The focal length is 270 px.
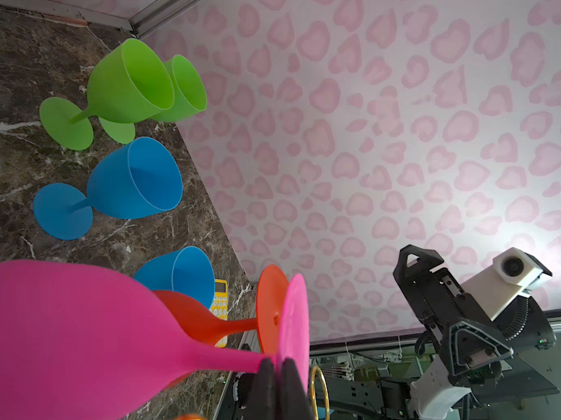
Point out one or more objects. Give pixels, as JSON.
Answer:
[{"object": "pink wine glass", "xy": [43, 346]}]

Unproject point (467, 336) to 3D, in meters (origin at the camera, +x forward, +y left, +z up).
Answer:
(0.293, -0.200, -0.128)

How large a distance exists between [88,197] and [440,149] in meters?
0.71

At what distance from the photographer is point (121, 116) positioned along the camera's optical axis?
35.5 centimetres

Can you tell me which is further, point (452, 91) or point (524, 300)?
point (452, 91)

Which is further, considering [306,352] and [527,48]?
[527,48]

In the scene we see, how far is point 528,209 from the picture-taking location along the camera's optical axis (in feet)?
2.23

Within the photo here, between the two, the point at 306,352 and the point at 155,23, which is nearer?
the point at 306,352

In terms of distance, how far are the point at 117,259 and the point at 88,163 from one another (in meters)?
0.15

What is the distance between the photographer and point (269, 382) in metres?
0.08

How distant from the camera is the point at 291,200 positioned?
77.7 cm

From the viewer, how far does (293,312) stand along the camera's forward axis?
12.2 centimetres

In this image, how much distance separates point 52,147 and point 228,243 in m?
0.45

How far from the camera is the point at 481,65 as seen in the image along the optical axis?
1.909 feet

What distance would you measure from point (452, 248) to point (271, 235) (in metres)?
0.51

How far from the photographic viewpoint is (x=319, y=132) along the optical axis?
69.0 cm

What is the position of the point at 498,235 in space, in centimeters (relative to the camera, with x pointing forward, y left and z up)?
(71.4, -56.1, -6.2)

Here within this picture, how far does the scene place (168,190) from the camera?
353mm
